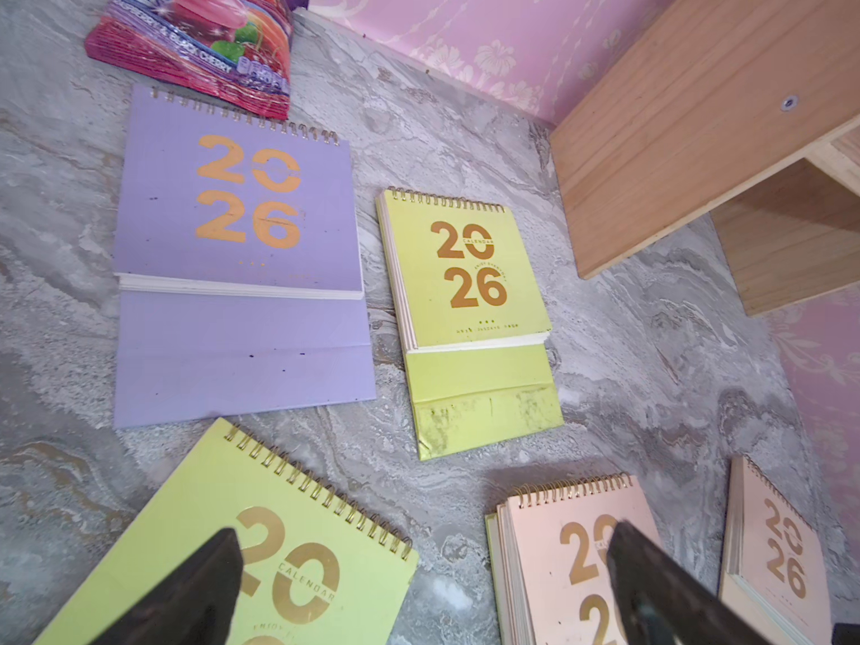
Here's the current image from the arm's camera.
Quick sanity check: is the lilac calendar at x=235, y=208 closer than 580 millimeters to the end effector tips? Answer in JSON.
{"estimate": true}
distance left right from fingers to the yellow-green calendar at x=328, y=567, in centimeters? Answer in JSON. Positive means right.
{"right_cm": -5.7}
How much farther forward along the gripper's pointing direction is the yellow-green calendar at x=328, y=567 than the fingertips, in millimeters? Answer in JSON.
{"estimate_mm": 74}
